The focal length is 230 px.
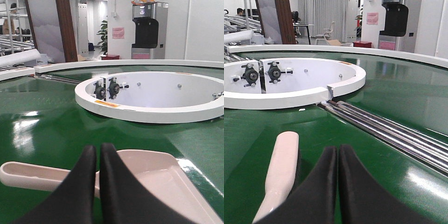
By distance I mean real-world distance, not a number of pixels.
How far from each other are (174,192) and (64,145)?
255 millimetres

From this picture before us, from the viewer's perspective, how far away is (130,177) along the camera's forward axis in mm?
91

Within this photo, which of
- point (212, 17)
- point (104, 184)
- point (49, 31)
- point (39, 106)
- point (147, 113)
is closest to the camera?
point (104, 184)

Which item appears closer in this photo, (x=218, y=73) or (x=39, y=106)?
(x=39, y=106)

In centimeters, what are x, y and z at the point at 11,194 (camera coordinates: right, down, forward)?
(-16.0, 13.2, 36.8)

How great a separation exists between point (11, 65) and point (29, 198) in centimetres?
154.5

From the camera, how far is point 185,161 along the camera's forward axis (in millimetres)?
464

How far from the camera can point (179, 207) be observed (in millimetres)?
347

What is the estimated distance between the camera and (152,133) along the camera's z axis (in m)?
0.584

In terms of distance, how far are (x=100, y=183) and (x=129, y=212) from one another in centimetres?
3.7

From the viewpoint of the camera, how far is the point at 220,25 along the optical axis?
3.301 metres

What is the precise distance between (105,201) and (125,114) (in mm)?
556

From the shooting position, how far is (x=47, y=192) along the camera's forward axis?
37.7 cm

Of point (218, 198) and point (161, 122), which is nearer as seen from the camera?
point (218, 198)

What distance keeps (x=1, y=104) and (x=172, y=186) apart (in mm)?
648

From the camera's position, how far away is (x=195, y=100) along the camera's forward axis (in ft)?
3.504

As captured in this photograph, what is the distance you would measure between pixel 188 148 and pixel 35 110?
1.556 feet

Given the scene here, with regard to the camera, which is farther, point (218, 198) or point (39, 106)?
point (39, 106)

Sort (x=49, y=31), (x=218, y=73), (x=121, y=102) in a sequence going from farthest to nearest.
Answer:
(x=49, y=31), (x=218, y=73), (x=121, y=102)

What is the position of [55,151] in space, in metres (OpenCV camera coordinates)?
(-0.123, 0.085, 0.496)

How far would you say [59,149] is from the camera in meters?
0.503

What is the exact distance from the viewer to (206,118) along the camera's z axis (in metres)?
0.652

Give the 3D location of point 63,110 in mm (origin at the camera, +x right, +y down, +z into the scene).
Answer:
(-158, -4, 733)
